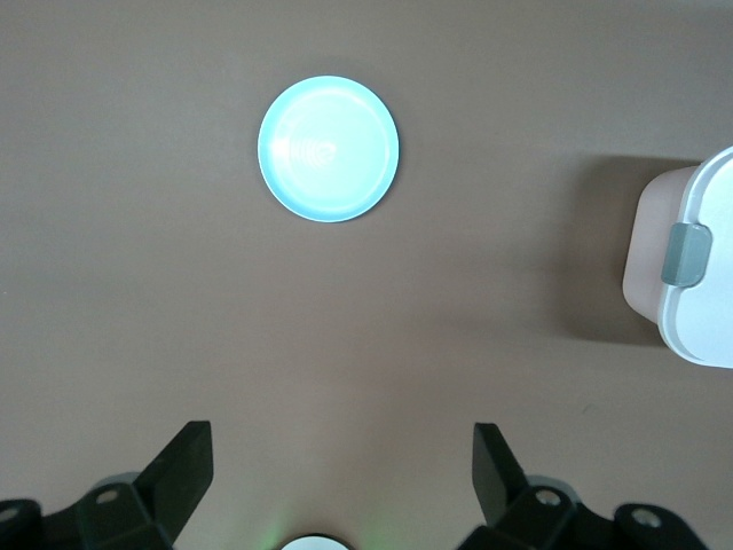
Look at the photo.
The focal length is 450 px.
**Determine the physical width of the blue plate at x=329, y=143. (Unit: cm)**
The real width of the blue plate at x=329, y=143 is roughly 18.4cm.

